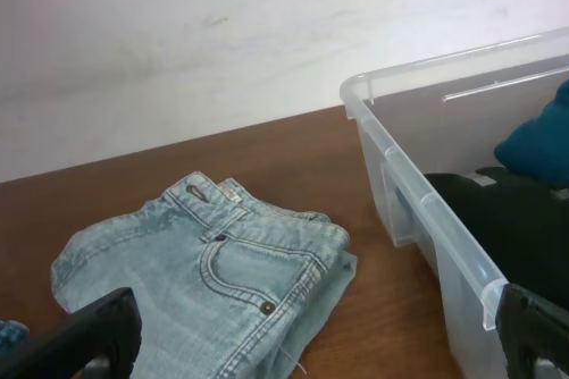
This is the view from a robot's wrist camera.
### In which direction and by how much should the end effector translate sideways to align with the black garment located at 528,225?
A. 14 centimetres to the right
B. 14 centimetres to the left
A

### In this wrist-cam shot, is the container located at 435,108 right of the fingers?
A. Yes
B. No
A

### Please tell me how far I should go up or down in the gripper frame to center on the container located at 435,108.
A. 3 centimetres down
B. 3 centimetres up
A

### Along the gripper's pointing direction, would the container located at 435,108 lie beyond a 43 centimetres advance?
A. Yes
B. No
B

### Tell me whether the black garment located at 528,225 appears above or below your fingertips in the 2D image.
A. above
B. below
A

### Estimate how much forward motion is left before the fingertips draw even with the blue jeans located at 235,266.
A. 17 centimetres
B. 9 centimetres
A

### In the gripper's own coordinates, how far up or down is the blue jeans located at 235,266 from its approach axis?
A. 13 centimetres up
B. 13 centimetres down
B

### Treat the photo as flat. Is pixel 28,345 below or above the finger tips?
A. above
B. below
B

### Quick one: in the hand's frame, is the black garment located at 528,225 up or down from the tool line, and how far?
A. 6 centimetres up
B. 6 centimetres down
B

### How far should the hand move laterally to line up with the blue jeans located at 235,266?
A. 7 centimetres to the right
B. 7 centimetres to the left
B

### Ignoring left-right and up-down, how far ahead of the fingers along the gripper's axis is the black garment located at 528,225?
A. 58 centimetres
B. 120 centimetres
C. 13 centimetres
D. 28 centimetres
C

